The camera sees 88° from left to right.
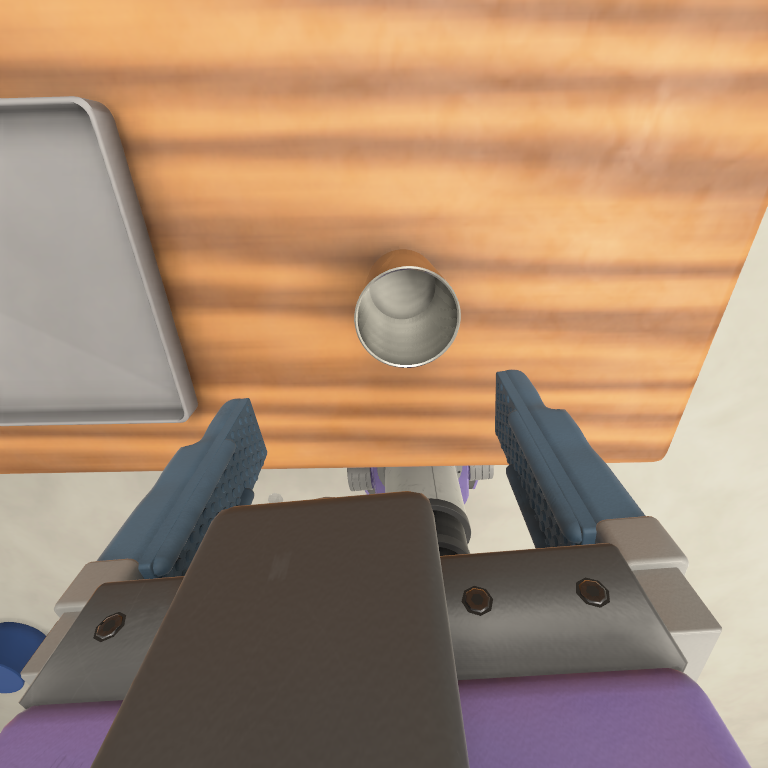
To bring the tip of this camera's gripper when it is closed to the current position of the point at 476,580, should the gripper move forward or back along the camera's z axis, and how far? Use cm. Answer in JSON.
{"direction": "back", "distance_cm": 9.3}

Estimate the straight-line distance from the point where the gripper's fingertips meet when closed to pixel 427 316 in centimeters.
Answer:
16.7

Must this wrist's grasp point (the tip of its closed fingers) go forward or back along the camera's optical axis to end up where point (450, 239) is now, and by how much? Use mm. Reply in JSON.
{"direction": "forward", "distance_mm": 144}

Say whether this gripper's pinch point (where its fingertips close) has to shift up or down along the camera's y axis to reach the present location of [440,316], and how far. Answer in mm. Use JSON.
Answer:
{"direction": "up", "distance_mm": 61}

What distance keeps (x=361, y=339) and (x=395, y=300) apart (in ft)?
0.26

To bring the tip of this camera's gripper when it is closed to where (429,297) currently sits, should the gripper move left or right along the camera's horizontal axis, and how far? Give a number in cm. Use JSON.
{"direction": "right", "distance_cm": 4.0}

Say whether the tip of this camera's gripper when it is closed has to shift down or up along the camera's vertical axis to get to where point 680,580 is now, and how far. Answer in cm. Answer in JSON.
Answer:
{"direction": "down", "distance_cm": 2.3}

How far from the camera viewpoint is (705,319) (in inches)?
13.09

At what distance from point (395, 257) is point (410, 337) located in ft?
0.19

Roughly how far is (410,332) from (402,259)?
0.206 ft

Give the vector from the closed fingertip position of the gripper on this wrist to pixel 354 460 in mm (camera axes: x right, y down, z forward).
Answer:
(-27, 67, 248)

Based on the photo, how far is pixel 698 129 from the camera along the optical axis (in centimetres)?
26.7

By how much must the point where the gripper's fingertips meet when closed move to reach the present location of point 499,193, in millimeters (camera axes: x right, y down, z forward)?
(88, -151, 129)

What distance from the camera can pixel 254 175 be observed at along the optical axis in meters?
0.28

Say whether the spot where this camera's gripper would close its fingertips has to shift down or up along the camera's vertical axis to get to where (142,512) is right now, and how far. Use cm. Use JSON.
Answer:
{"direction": "down", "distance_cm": 2.1}

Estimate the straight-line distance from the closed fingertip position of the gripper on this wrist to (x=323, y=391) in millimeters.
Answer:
215

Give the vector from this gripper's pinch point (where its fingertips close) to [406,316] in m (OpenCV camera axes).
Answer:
(0.022, -0.067, 0.164)

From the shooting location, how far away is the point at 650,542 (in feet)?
0.25

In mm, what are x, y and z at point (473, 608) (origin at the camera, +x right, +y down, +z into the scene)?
(14, 35, 61)

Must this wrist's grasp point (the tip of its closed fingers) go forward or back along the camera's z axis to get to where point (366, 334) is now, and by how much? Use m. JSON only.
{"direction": "forward", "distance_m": 0.105}
